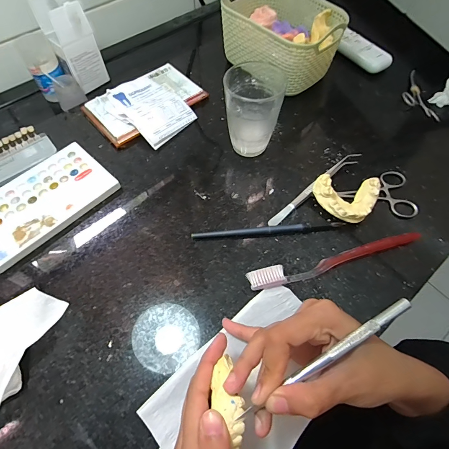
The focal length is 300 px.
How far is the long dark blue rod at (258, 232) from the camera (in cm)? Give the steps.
Opposite edges: (191, 237), (343, 225)
Real size across the line of sight: about 16.8 cm
Size in pixels = sqrt((343 - 191)^2 + (237 - 225)^2) = 152 px
Distance from the camera = focal length * real size / size in pixels = 300 * 16.8 / 152 = 33.2 cm
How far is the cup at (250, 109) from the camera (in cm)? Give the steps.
Opposite edges: (250, 62), (259, 155)
Real size across the line of sight: about 11.3 cm
Size in pixels = sqrt((259 - 250)^2 + (155 - 62)^2) = 93 px
Distance from the camera = focal length * real size / size in pixels = 300 * 11.3 / 93 = 36.5 cm
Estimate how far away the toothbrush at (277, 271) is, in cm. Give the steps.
Opposite edges: (247, 280), (418, 238)
Real size across the line of sight: about 18.3 cm
Size in pixels = sqrt((418 - 247)^2 + (280 - 238)^2) = 176 px
Distance from the camera = focal length * real size / size in pixels = 300 * 18.3 / 176 = 31.2 cm
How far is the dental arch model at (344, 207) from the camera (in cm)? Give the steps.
Opposite edges: (312, 192), (380, 192)
Real size across the line of sight: about 7.6 cm
Size in pixels = 380 - 312 = 68 px
Distance from the camera = focal length * real size / size in pixels = 300 * 7.6 / 68 = 33.5 cm
